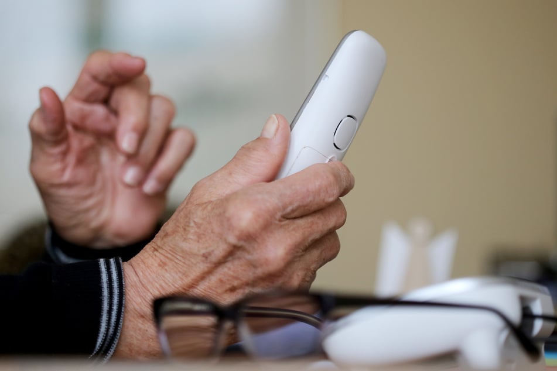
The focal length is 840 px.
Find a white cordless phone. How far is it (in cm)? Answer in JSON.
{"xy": [335, 104], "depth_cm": 52.8}
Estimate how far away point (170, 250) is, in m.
0.51
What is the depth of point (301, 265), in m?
0.51
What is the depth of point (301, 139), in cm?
52.7
